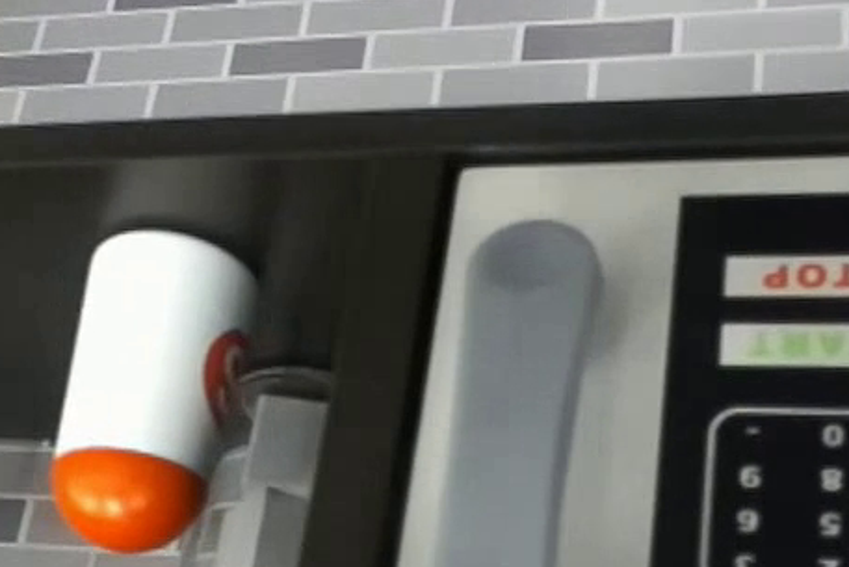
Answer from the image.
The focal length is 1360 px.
### Guess the length of the orange cap. I need it in centimeters. Tell me briefly.
2.6 centimeters or so.

### The orange cap is how far from the camera? I need it in centimeters. Tell me briefly.
The camera is 24.3 centimeters from the orange cap.

### How broad is the orange cap? I need it in centimeters. Tell me briefly.
1.9 centimeters, roughly.

